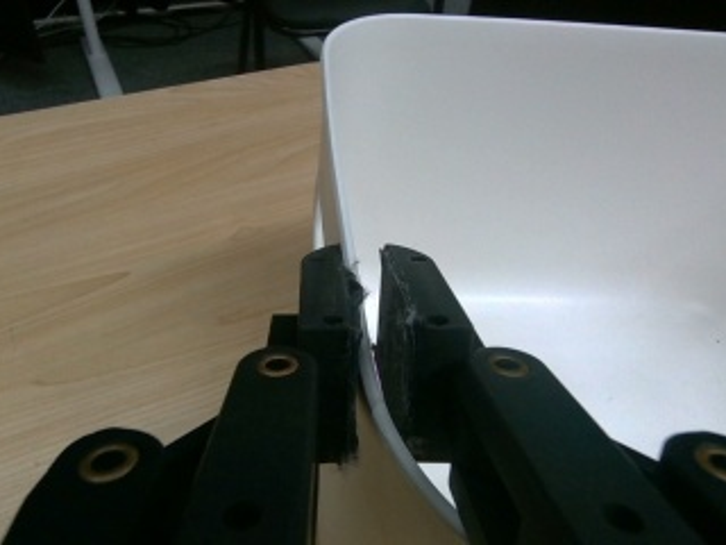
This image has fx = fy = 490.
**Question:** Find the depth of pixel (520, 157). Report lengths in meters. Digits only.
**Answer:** 0.24

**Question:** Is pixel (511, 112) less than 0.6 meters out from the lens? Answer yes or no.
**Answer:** yes

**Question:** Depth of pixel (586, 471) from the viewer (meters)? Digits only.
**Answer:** 0.06

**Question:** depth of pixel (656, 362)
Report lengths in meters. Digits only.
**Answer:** 0.26

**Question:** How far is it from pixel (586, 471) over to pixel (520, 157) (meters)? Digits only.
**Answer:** 0.21

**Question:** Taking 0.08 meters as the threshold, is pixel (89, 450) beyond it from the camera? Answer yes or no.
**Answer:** no

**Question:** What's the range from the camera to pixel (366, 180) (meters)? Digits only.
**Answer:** 0.23

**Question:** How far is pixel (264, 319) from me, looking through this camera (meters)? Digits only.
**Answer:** 0.26

